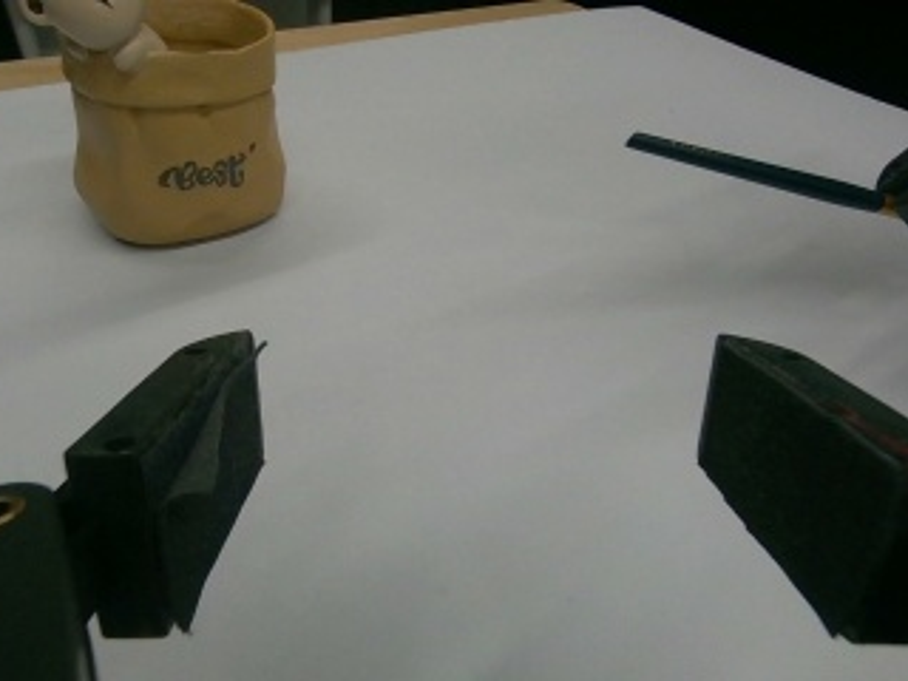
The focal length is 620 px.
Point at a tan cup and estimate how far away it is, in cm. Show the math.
Pixel: (177, 143)
Edge pixels: (76, 128), (274, 114)
Size in pixels = sqrt((274 - 76)^2 + (128 - 114)^2) = 198 px
Actual size ≈ 7.3 cm
Depth = focal length * actual size / size in pixels = 620 * 7.3 / 198 = 22.9 cm
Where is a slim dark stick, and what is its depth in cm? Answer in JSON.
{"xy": [801, 183], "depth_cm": 22.3}
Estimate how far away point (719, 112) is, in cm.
43.6
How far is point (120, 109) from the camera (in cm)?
21.3
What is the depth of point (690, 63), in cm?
51.3
